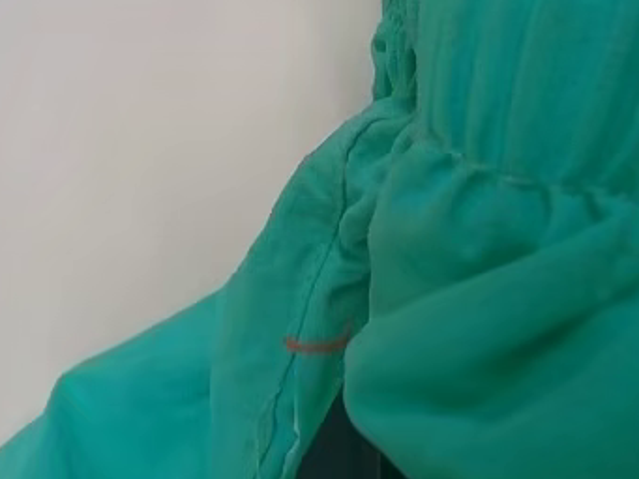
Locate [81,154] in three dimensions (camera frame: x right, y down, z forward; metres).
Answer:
(-0.070, -0.025, 0.229)

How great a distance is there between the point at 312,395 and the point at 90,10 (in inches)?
8.63

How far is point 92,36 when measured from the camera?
10.19 inches

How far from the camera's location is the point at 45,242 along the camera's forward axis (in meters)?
0.215

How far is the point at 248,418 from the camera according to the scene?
0.098 metres

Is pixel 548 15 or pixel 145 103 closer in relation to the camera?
pixel 548 15

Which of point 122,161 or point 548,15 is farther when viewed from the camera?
point 122,161

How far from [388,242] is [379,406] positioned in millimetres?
15

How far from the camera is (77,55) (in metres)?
0.256

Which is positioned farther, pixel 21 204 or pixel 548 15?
pixel 21 204

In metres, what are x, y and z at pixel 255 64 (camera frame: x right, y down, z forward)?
(-0.019, -0.053, 0.229)

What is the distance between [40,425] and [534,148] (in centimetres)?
11.1

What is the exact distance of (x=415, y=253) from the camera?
0.064 meters

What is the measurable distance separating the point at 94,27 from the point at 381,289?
0.738 ft

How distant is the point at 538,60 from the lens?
0.062m

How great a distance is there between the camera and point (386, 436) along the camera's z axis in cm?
6.4

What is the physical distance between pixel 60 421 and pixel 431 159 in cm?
9.8

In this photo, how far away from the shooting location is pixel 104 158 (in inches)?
8.89

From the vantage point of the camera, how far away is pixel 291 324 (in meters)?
0.099

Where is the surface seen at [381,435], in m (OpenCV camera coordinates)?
(0.005, 0.017, 0.064)
